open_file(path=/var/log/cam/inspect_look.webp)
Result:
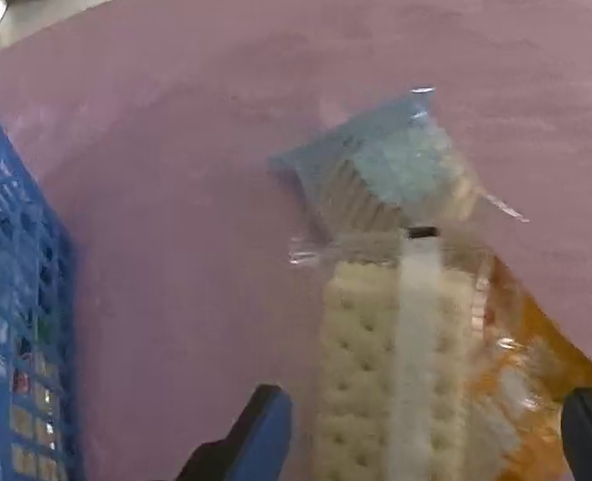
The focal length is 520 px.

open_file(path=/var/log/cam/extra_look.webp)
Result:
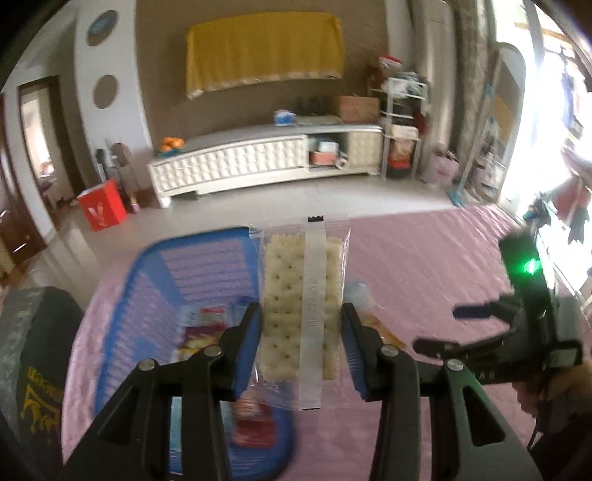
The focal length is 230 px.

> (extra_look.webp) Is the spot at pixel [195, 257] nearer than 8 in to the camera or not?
Nope.
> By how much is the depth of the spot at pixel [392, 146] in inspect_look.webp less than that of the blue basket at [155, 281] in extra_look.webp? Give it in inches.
2.5 in.
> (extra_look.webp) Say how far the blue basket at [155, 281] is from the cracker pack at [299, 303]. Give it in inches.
~8.9 in.
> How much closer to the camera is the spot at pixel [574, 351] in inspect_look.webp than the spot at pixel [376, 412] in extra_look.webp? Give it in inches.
2.3 in.
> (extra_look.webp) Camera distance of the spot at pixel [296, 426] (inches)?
~7.8 in.
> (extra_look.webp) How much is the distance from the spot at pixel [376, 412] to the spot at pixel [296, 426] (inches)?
~3.7 in.
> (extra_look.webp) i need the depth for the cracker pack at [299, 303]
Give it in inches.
~4.5 in.
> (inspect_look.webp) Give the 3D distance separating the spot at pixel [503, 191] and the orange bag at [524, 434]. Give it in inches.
~3.7 in.
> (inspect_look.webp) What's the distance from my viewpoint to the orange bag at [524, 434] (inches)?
~5.3 in.
